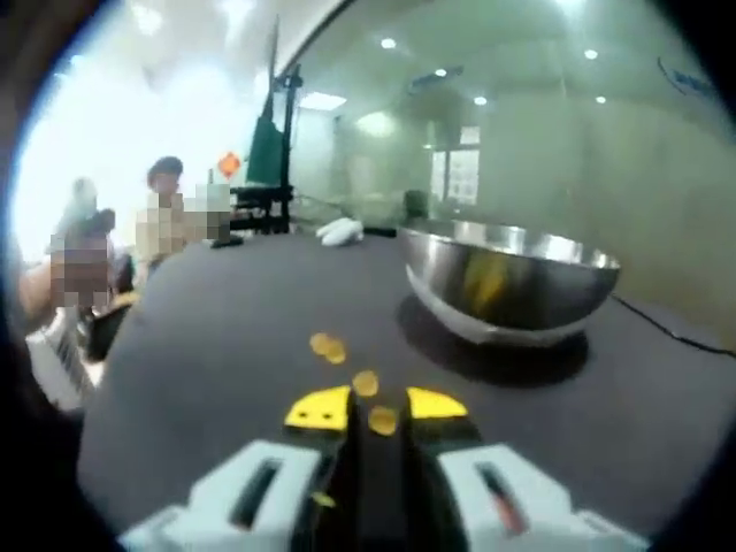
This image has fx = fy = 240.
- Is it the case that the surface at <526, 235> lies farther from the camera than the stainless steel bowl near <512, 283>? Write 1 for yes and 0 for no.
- 1
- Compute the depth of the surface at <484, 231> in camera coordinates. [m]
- 0.276 metres from the camera.
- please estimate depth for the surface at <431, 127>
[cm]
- 63.0 centimetres, roughly.
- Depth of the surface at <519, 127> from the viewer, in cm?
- Somewhere near 42.7 centimetres.
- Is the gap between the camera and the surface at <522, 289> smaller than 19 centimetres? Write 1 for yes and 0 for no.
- 1
